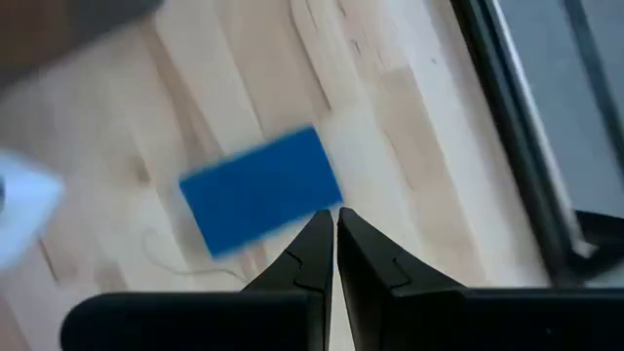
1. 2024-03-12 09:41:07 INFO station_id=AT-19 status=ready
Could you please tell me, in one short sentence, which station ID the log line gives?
The station ID is AT-19.
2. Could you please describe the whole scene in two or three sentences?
A flat blue rectangular object lies on a light wooden surface, with black gripper fingers reaching in from the bottom edge. A pale whitish object is partly visible on the left, and a dark brownish-grey shape is in the top left corner. On the right there is a grey area with a black edge, and the picture is somewhat blurry.
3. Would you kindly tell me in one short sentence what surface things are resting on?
They are resting on a light wooden surface with visible planks.
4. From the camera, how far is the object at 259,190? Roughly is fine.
Roughly 0.24 m.
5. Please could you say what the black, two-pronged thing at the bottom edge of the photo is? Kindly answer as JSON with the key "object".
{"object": "gripper"}
